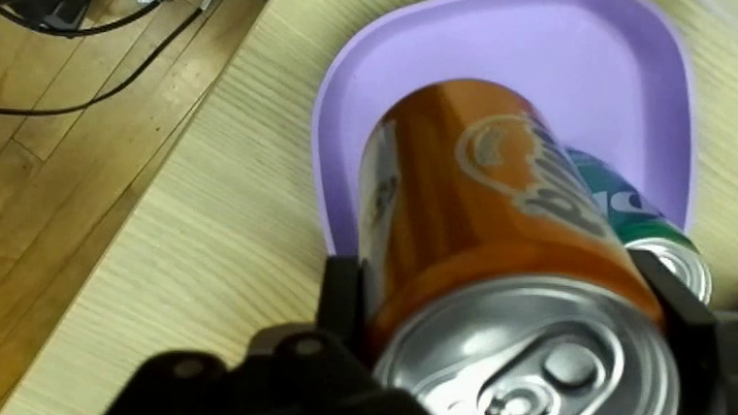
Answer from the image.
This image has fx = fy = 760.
**Question:** Give the depth of the surface at (663,340) relative to the camera. Measure in millimeters.
**Answer:** About 128 millimeters from the camera.

**Question:** Say which is nearer to the lens: the surface at (500,51) or the surface at (7,210).
**Answer:** Looks like the surface at (500,51).

**Question:** Tell me if the surface at (482,198) is beyond 60 millimeters from the camera. Yes or no?
**Answer:** yes

**Question:** depth from camera for the surface at (219,270)
Measure in millimeters.
**Answer:** The depth is 409 millimeters.

**Question:** How far into the scene is the surface at (45,29), counting from the camera in millimeters?
**Answer:** Estimated at 1032 millimeters.

**Question:** Compute the depth of the surface at (138,139) in camera coordinates. Measure in millimeters.
**Answer:** I'd say 1145 millimeters.

**Question:** Estimate the distance that separates the surface at (663,340) and the surface at (219,270). Measure in millimeters.
**Answer:** Just about 310 millimeters.

